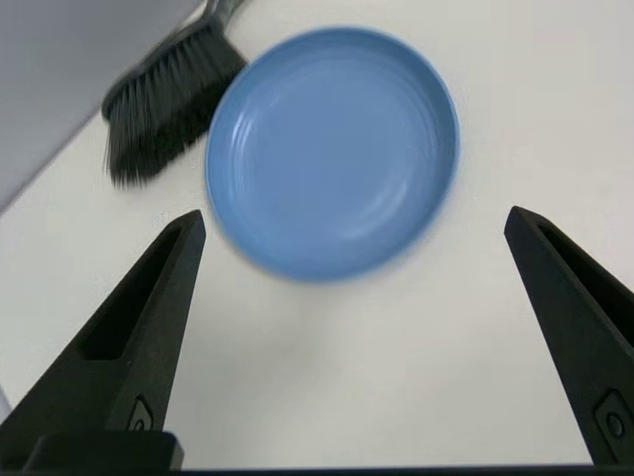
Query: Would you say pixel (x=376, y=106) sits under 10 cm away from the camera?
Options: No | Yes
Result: No
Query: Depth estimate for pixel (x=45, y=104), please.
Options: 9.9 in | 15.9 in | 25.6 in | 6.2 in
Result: 15.9 in
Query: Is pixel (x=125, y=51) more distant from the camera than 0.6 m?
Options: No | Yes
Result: No
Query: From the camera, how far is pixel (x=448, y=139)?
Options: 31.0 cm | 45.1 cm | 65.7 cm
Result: 31.0 cm
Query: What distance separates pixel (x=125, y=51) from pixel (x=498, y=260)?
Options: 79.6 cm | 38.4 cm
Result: 38.4 cm
